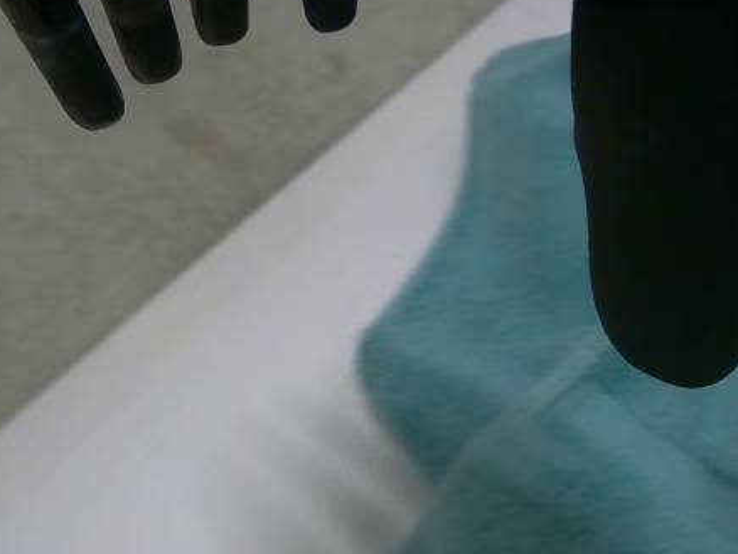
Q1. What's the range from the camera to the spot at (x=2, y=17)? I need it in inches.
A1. 21.6 inches.

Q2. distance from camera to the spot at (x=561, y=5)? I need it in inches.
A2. 31.0 inches.

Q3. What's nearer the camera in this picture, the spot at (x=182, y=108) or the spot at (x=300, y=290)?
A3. The spot at (x=300, y=290).

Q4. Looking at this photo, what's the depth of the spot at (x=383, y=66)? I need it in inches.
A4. 30.0 inches.

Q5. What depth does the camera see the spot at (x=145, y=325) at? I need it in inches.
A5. 24.1 inches.

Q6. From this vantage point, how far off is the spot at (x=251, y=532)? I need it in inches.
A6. 16.0 inches.

